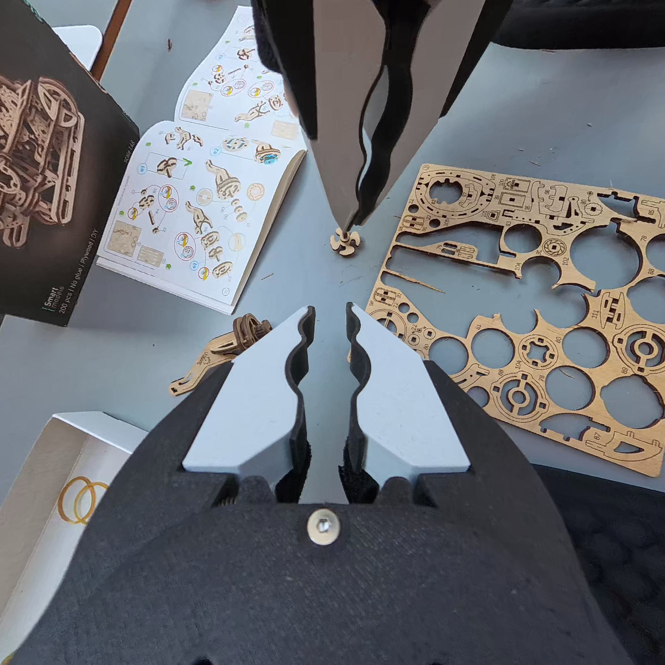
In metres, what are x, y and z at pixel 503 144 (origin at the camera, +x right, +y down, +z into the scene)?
(0.130, -0.143, 0.212)

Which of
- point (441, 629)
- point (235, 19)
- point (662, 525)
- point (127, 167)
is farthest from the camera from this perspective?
point (235, 19)

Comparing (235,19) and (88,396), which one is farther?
(235,19)

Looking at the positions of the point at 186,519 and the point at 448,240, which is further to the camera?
the point at 448,240

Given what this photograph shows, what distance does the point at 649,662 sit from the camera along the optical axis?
12.4 centimetres

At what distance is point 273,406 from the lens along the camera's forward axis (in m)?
0.079

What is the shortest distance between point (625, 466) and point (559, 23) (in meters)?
0.312

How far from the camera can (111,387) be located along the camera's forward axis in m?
0.216

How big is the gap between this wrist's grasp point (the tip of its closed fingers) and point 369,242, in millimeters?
84

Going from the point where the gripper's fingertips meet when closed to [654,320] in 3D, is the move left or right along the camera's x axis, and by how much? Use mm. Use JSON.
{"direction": "right", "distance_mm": 196}

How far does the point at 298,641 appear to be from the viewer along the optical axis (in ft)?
0.126

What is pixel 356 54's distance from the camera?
93mm

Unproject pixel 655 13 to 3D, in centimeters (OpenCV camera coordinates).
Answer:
(22.9, -22.6, 19.8)

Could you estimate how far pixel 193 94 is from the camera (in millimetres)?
261

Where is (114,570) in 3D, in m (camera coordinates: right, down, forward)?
(-0.038, 0.041, 0.048)

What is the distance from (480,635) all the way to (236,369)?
8.0cm

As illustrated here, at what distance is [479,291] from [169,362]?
9.14 inches

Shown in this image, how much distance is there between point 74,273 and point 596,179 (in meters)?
0.406

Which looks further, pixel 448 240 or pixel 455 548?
pixel 448 240

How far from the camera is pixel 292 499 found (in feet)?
0.585

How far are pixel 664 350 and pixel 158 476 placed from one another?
255 mm

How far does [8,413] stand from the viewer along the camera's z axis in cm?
22.5

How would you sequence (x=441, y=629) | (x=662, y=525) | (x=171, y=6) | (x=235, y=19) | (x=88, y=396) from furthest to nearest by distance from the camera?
(x=171, y=6) > (x=235, y=19) > (x=88, y=396) > (x=662, y=525) > (x=441, y=629)

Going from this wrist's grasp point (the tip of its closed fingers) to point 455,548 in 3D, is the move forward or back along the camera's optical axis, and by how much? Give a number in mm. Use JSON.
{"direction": "back", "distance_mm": 105}

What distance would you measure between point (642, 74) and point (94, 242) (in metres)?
0.453

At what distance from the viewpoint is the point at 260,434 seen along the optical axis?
0.233 feet

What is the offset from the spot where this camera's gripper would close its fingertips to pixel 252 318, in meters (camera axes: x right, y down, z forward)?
(-0.055, 0.004, 0.042)
